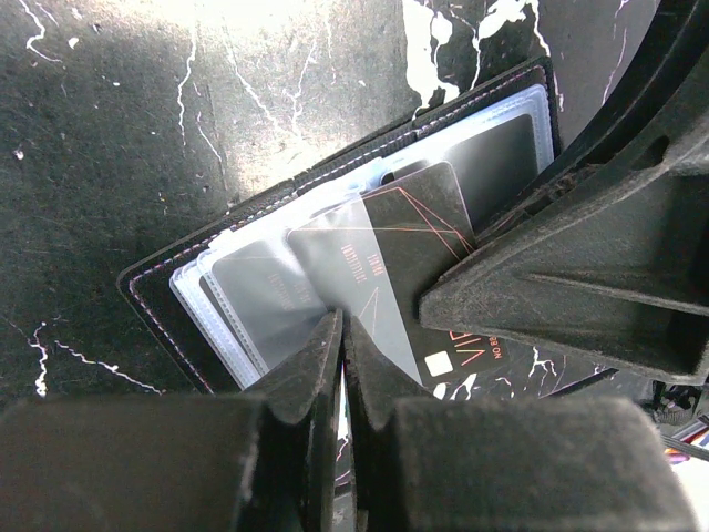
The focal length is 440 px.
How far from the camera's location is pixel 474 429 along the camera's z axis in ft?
0.11

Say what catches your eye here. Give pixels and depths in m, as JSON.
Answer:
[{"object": "dark card", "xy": [427, 234], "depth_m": 0.140}]

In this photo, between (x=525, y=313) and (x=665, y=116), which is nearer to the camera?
(x=665, y=116)

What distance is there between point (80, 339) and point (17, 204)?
0.04 m

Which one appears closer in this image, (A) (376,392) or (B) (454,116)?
(A) (376,392)

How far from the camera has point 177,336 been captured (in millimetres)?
135

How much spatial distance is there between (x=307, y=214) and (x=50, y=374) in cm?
8.9

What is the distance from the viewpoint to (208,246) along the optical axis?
128 millimetres

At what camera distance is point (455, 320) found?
14.1cm

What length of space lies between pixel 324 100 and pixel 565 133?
104mm

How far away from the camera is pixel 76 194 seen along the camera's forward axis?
0.11 m

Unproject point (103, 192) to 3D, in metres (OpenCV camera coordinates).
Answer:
(-0.064, -0.020, 0.113)

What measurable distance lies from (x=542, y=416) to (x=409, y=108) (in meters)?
0.12

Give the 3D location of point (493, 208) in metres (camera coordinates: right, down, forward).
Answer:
(0.052, -0.021, 0.155)

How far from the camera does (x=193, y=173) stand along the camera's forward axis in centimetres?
12.0

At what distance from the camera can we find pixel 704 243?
11.1 centimetres

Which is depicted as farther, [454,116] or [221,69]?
[454,116]

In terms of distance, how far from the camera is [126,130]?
0.11 meters
